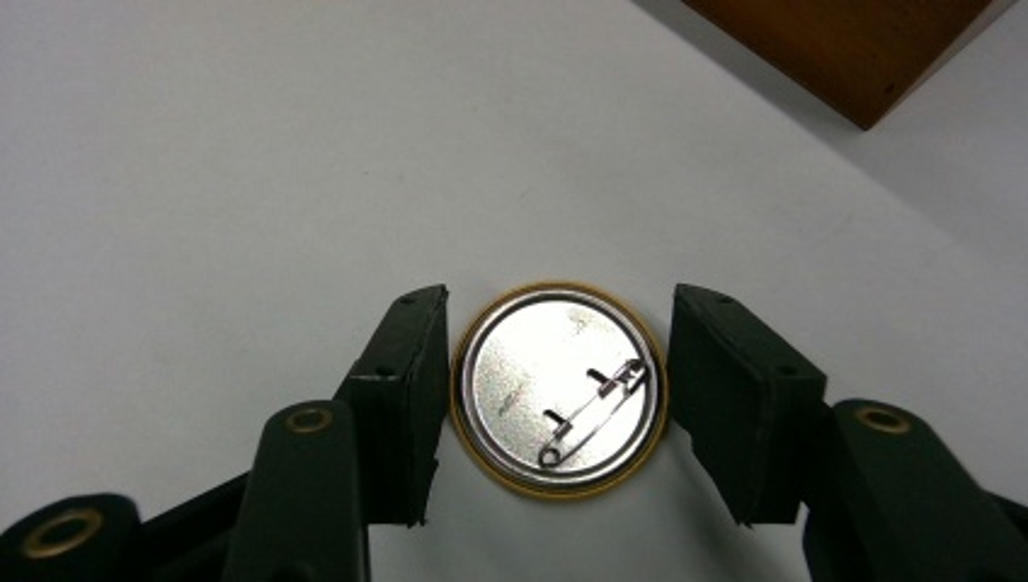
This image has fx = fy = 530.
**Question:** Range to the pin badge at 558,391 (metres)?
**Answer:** It's about 0.090 m away.

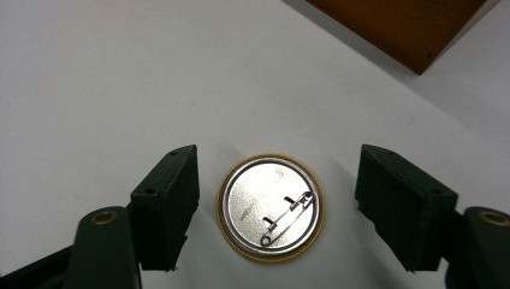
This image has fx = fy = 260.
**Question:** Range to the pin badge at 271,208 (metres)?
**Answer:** It's about 0.107 m away.

